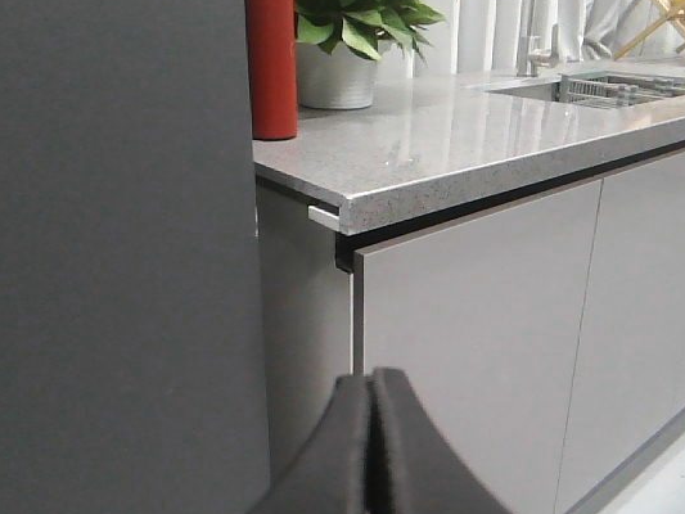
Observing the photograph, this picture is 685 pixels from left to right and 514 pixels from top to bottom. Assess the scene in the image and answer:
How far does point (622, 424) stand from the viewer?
138.6 cm

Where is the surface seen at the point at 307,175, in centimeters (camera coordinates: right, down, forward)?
(-4.0, -9.5, 73.4)

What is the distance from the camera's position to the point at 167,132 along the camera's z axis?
499 mm

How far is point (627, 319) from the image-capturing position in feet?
4.039

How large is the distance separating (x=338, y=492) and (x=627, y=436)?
60.74 inches

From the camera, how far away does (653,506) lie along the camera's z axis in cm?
146.2

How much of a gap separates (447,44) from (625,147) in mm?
767

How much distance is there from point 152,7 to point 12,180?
0.155 m

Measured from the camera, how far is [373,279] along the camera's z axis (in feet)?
2.356

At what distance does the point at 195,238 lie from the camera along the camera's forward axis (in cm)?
55.0

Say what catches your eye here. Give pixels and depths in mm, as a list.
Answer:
- red bottle [267, 41]: 849 mm
- potted plant [341, 22]: 1025 mm

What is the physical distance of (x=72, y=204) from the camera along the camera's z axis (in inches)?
18.42

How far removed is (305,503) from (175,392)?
0.544 meters

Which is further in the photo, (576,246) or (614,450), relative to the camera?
(614,450)

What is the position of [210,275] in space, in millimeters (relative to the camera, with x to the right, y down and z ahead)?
(-118, 17, 572)

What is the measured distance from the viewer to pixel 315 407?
32.83 inches

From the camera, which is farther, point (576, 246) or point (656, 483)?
point (656, 483)
